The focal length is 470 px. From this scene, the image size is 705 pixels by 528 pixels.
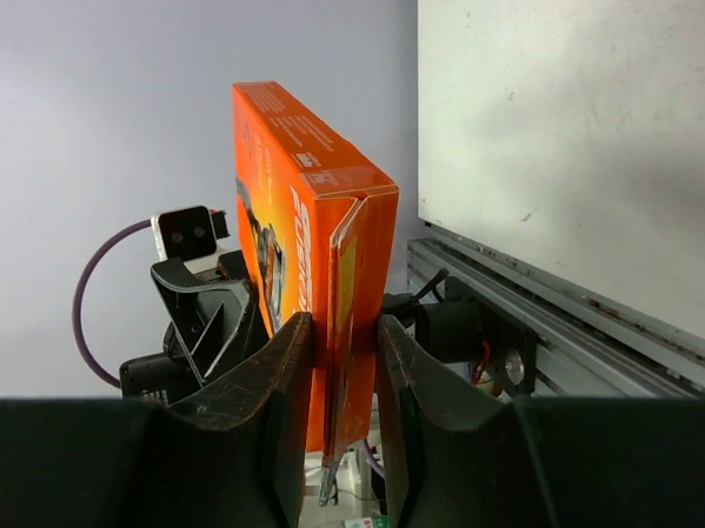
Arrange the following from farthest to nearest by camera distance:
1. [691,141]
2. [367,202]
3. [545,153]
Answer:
[545,153] → [691,141] → [367,202]

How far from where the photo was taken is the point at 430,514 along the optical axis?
0.07 m

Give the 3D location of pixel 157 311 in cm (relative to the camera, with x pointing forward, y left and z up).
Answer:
(71.0, 30.2, -7.3)

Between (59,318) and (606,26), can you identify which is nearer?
(606,26)

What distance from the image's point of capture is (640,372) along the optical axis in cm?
27.9

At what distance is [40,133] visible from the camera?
2.098ft

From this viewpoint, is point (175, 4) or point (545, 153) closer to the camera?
point (545, 153)

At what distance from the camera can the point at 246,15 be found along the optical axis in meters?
0.65

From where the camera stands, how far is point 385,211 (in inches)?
4.82

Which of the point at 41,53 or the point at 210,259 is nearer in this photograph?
the point at 210,259

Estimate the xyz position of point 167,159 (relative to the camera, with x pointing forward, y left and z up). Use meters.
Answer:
(0.673, 0.271, 0.154)

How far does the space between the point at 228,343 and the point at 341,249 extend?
0.545 ft

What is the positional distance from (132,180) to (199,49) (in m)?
0.21

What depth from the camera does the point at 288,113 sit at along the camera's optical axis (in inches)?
7.46

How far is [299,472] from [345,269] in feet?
0.16

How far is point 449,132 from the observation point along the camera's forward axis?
0.55m

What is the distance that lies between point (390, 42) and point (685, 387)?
604mm

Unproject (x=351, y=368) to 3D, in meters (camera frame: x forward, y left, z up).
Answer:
(0.138, 0.000, -0.031)

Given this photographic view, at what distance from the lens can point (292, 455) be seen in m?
0.09

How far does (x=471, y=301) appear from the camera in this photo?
0.47 m

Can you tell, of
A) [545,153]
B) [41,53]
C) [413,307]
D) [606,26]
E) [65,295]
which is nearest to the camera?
[606,26]

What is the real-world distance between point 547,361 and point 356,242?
0.30 metres

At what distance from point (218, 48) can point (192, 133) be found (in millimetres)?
126
